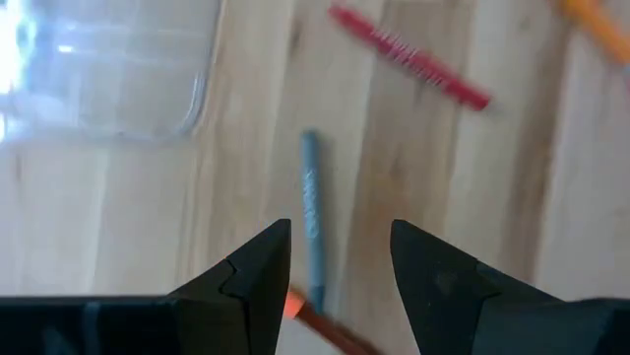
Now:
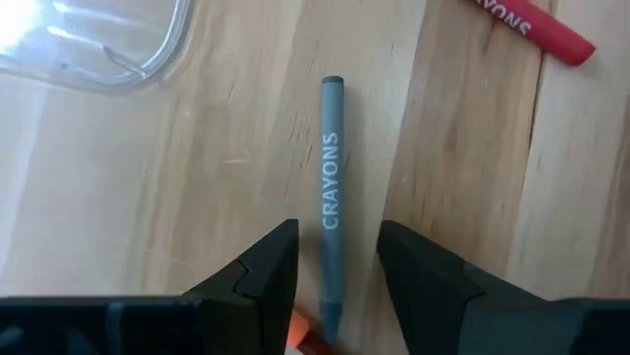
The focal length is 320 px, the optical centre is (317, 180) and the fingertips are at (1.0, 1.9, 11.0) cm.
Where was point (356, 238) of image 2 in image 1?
[332, 242]
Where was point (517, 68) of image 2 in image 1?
[440, 114]
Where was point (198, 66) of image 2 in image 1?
[213, 127]
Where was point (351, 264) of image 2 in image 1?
[331, 259]
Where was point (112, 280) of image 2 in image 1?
[167, 274]
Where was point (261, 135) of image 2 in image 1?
[261, 173]
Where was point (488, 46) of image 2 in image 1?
[419, 100]
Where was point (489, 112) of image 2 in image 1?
[422, 147]
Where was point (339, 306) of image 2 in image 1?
[322, 288]
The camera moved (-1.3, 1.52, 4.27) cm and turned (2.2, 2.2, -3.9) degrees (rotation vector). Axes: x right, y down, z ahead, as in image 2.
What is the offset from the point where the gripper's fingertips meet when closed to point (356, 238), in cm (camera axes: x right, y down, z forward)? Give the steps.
Match in image 1: (332, 242)
Lens distortion: small
Without the rotation = (332, 242) rotated by (-2.2, -2.2, 3.9) degrees = (315, 255)
Disparity in x = 315 - 356 = -41 px
Pixels from centre = 315 - 317 = -2 px
Depth = (focal length × move right - pixels from centre × move ahead) / disparity = (320 × (-1.3) - (-2) × 4.27) / (-41) = (-416 - (-8.54)) / (-41) = -407.46 / (-41) = 9.9 cm
Right of the camera = (x - centre x) × depth / focal length = (356 - 317) × 9.9 / 320 = 1.2 cm
Down from the camera = (y - centre y) × depth / focal length = (238 - 180) × 9.9 / 320 = 1.8 cm
From the fingertips = (right, down, depth) - fingertips = (1.2, 1.8, 9.9) - (1.0, 1.9, 11.0) = (0.2, -0.1, -1.1) cm
Would the fingertips close on that exact spot? yes
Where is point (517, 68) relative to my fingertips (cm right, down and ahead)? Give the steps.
Match in image 1: (440, 114)
Lens distortion: small
Without the rotation = (440, 114) rotated by (-2.2, -2.2, 3.9) degrees = (429, 135)
Disparity in x = 429 - 517 = -88 px
Pixels from centre = 429 - 317 = 112 px
Depth = (focal length × move right - pixels from centre × move ahead) / disparity = (320 × (-1.3) - 112 × 4.27) / (-88) = (-416 - 478.24) / (-88) = -894.24 / (-88) = 10.2 cm
Right of the camera = (x - centre x) × depth / focal length = (517 - 317) × 10.2 / 320 = 6.4 cm
Down from the camera = (y - centre y) × depth / focal length = (68 - 180) × 10.2 / 320 = -3.6 cm
From the fingertips = (right, down, depth) - fingertips = (6.4, -3.6, 10.2) - (1.0, 1.9, 11.0) = (5.4, -5.5, -0.8) cm
Would the fingertips close on that exact spot? no
